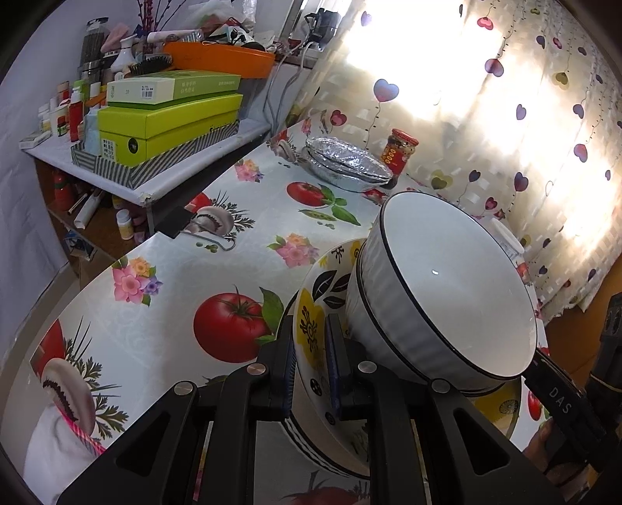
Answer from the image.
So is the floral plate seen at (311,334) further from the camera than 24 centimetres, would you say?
no
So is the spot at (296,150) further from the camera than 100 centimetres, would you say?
no
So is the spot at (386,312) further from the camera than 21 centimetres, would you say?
no
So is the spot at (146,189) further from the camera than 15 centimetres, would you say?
yes
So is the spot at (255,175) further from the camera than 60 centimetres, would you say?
no
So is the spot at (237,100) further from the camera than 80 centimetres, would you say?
no
